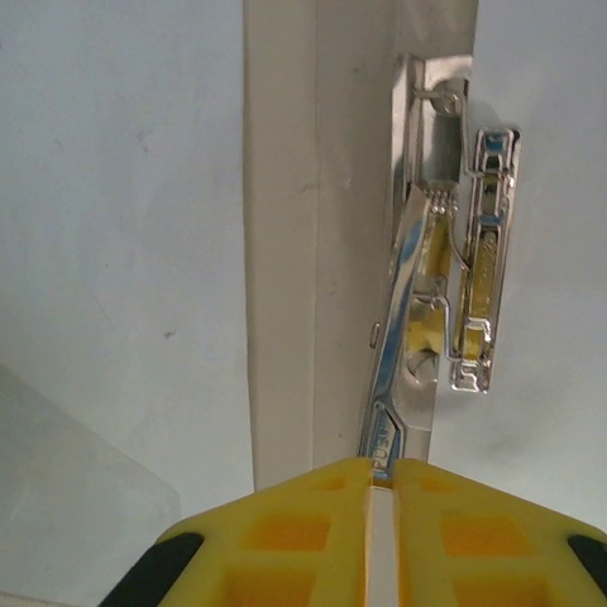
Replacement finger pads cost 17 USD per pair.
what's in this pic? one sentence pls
Two yellow gripper fingers are at the end of a shiny metal lever clip, which sits beside the beige spine of what looks like an open white folder.
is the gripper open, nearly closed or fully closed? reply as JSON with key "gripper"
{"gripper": "nearly closed"}
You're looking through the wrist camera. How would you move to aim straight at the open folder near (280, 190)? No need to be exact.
3 centimetres left / 4 centimetres up
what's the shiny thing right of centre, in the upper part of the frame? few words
a metal lever clip
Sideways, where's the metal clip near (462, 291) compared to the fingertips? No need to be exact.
2 centimetres right
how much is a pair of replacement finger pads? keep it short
17 USD
